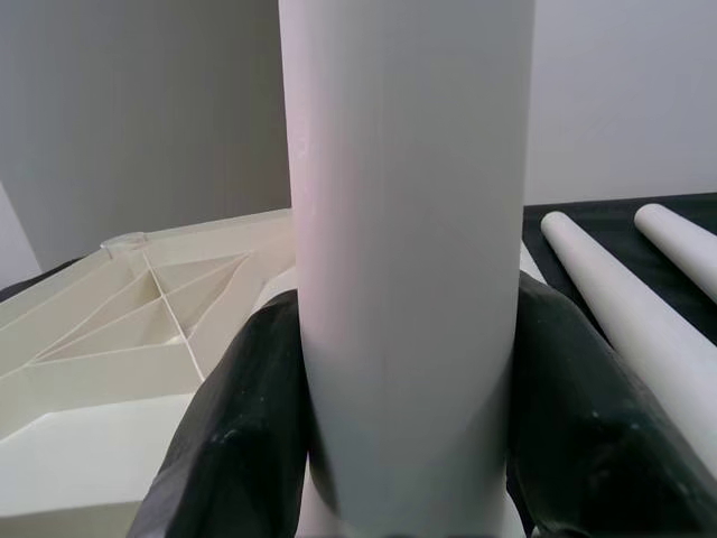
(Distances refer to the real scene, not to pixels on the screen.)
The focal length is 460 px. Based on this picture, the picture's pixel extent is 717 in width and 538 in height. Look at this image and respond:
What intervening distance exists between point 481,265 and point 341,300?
2.0cm

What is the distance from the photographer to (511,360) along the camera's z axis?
0.234ft

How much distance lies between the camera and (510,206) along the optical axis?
6.5cm

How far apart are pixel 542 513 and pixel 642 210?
0.51 m

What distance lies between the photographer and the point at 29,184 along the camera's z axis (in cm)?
82.6

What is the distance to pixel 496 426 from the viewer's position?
7.2cm

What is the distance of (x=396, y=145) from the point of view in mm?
60

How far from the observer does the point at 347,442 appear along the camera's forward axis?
7.0 cm

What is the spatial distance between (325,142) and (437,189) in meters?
0.02

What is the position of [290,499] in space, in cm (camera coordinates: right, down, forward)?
(-1.0, 3.5, 6.6)

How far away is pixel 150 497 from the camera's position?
0.192 ft

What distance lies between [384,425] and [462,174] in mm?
38

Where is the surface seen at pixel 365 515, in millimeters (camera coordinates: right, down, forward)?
(1, 40, 71)

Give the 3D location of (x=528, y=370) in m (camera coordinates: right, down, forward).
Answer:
(0.025, 0.016, 0.067)

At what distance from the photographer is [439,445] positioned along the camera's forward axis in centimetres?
6.7

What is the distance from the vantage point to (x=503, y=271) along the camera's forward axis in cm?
6.6

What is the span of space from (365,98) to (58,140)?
947 mm

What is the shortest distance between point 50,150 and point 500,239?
96.8 cm
